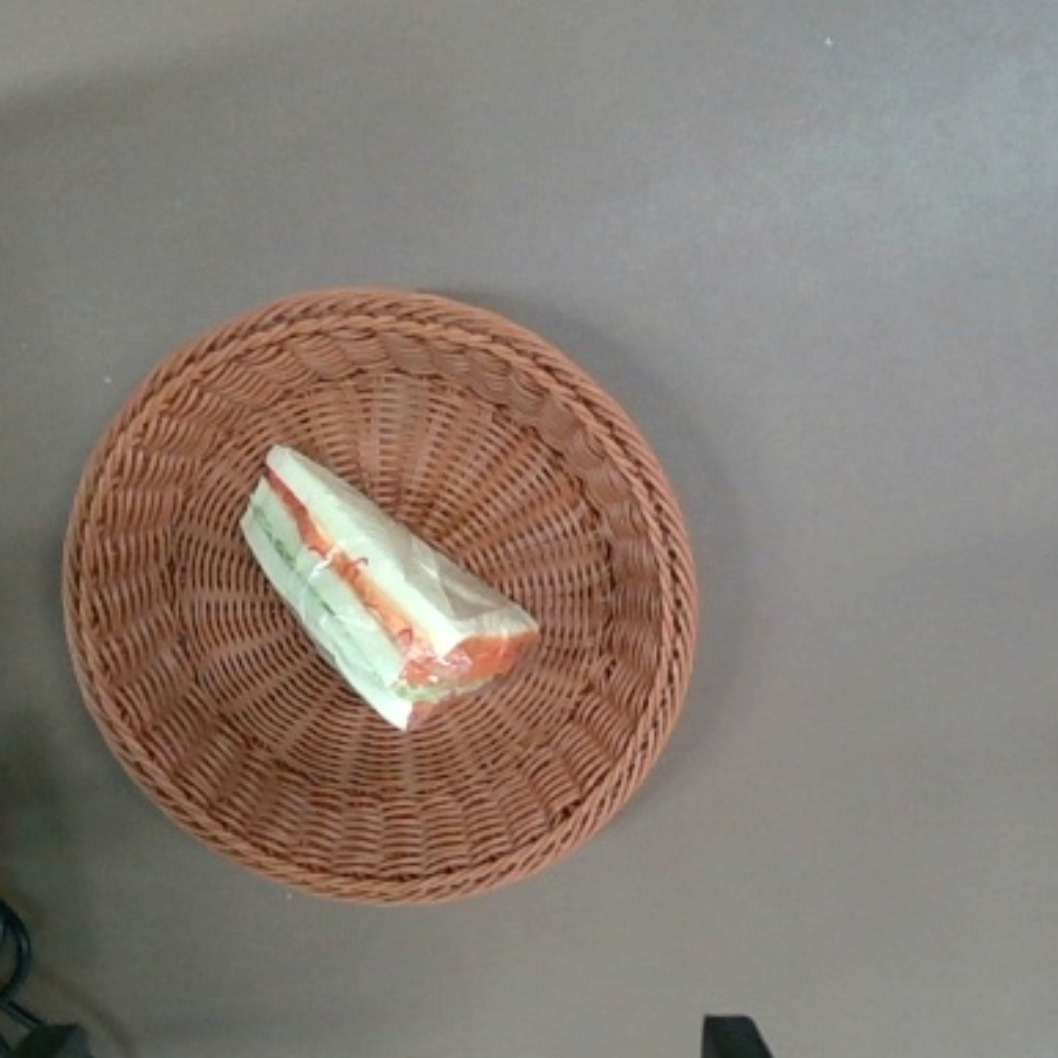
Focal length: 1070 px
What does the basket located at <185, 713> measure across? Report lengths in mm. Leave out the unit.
290
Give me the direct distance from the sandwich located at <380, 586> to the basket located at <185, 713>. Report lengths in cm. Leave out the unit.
16.1
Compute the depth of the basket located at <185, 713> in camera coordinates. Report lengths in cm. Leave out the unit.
53.5
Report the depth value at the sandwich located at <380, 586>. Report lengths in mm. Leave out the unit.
438
